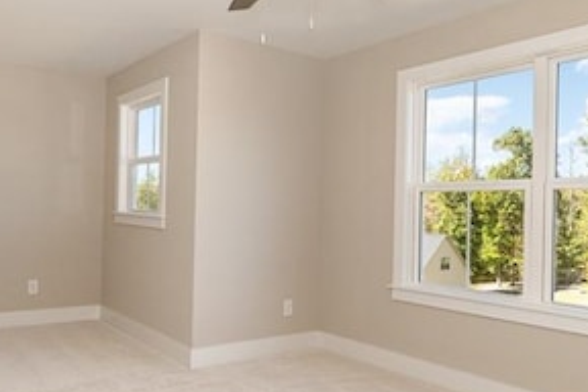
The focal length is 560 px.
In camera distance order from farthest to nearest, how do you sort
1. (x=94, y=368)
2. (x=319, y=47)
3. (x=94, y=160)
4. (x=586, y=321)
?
(x=94, y=160), (x=319, y=47), (x=94, y=368), (x=586, y=321)

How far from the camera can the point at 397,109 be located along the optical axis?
4.19m

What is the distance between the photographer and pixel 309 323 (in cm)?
469

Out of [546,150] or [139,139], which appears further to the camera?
[139,139]

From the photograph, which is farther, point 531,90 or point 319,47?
point 319,47

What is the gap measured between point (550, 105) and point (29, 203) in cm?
438

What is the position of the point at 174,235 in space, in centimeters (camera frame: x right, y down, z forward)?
(-95, 31, 428)

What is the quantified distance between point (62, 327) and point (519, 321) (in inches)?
151

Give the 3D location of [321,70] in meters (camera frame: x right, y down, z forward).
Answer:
(0.21, -1.06, 4.80)

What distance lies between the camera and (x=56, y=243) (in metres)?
5.26

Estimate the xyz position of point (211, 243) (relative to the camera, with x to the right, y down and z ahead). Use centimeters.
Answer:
(-63, 36, 411)

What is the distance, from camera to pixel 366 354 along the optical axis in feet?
14.1

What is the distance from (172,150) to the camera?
4.34 m

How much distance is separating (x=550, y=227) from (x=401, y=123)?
4.14ft

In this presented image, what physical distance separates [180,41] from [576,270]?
3.11 m

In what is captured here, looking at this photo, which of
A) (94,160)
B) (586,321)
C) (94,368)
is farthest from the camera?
(94,160)

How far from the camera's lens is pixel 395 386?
3.72 m

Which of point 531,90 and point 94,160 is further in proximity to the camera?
point 94,160

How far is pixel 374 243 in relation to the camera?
14.3 ft

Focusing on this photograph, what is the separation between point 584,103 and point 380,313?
1.95 metres

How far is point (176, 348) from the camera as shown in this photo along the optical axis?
163 inches

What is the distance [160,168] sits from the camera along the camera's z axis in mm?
4506

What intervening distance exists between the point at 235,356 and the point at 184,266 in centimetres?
78
